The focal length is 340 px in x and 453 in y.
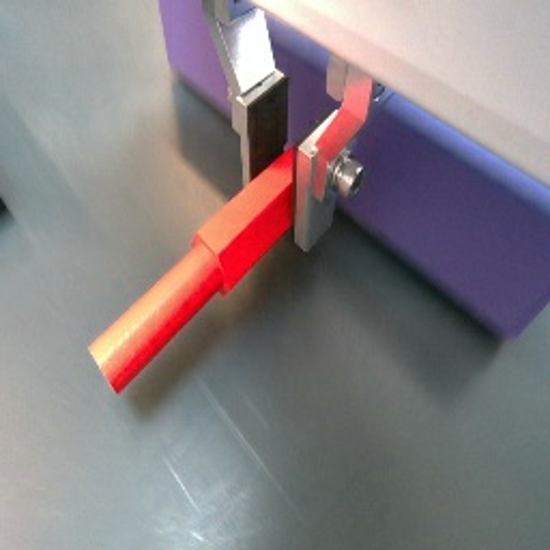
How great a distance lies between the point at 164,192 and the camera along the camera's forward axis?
0.586 ft

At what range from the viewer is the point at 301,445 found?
121 mm

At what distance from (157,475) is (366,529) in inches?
2.81

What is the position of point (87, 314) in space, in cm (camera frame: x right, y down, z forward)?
(-7.8, 1.3, 14.4)

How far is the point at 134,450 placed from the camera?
0.119 m

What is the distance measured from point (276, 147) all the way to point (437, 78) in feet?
0.322

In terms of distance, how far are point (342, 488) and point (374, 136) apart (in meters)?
0.102

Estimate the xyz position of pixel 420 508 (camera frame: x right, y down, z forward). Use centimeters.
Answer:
(5.1, 5.9, 11.2)

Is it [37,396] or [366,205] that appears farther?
[366,205]

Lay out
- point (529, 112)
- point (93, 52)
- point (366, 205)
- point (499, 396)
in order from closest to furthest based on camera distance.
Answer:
point (529, 112)
point (499, 396)
point (366, 205)
point (93, 52)

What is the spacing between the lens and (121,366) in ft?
0.371

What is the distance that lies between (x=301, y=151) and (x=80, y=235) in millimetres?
115

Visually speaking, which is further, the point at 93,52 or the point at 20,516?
the point at 93,52

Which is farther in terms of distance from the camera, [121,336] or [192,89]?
[192,89]

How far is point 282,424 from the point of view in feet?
0.407

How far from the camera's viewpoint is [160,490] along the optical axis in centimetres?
11.3

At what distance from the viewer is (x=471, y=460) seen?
119 millimetres

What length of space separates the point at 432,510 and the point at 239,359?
0.079 meters

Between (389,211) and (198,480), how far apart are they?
0.371ft

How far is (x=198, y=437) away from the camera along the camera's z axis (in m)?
0.121

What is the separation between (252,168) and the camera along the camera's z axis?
0.149 meters

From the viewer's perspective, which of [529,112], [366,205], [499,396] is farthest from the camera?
[366,205]

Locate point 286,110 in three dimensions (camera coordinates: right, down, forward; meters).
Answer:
(0.008, -0.055, 0.149)
